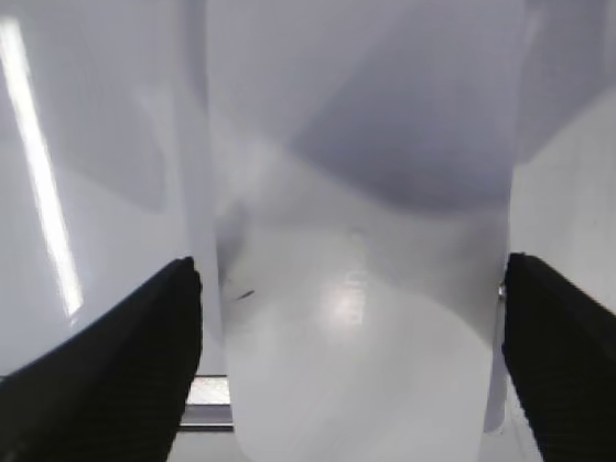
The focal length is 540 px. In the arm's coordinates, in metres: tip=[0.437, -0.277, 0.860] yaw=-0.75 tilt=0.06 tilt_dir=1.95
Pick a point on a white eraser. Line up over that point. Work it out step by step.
White eraser: at (365, 208)
Where the gripper would land: (350, 290)
Error right in the picture ≈ 0.003 m
Error up in the picture ≈ 0.022 m
Picture right, in the arm's axes = (cos(yaw), sin(yaw)) = (cos(-0.75), sin(-0.75)) = (0.732, -0.682)
Picture up, in the arm's axes = (-sin(yaw), cos(yaw)) = (0.682, 0.732)
Move = error right * picture right + error up * picture up = 0.003 * (0.732, -0.682) + 0.022 * (0.682, 0.732) = (0.017, 0.014) m
Goal = tip + move = (0.437, -0.277) + (0.017, 0.014) = (0.454, -0.263) m
Distance to move = sqrt(0.017^2 + 0.014^2) = 0.022 m
Lined up already (within 0.02 m)? 0.022 >= 0.02, so no
